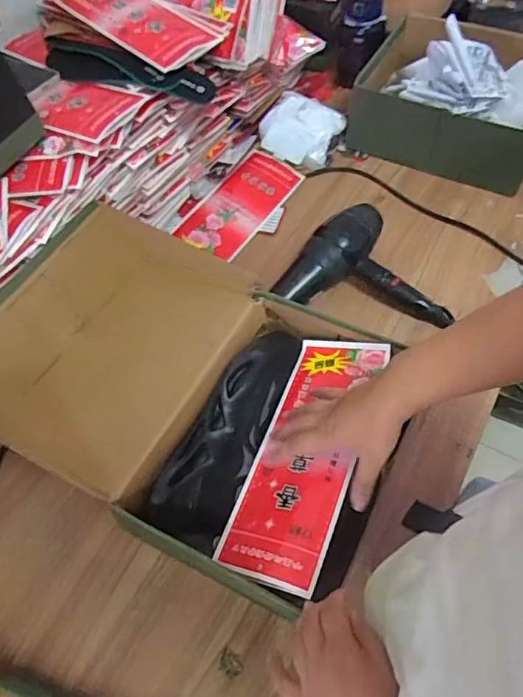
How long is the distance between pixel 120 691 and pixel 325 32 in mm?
1170

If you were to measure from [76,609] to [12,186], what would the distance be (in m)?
0.539

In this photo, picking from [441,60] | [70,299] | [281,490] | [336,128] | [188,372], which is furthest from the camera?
[336,128]

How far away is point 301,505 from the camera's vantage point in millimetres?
537

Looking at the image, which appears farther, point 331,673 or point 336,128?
point 336,128

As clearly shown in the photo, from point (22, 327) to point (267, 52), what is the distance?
0.661 metres

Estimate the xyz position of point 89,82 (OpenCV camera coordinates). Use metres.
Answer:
(-0.253, -0.391, 0.761)

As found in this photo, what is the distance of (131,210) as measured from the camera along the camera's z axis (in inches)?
32.29

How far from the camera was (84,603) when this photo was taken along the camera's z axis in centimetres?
61.7

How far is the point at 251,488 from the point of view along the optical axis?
58.3cm

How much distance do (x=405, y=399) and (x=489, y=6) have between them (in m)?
1.442

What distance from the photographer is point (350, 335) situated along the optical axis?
0.645 m

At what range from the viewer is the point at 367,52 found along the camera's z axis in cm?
101.2

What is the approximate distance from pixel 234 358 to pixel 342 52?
0.741 m

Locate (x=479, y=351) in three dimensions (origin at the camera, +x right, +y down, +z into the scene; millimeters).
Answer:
(181, 3, 429)

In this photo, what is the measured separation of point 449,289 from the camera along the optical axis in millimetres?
814

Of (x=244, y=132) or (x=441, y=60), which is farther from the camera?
(x=244, y=132)

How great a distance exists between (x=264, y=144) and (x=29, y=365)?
1.895 ft

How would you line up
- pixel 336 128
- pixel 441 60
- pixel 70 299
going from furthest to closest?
1. pixel 336 128
2. pixel 441 60
3. pixel 70 299

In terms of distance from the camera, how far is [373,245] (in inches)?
31.59

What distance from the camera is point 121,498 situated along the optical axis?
548 millimetres

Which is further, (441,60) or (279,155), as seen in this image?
(279,155)

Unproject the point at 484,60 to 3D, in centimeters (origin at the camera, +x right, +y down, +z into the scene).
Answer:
(34.9, -45.0, 80.8)
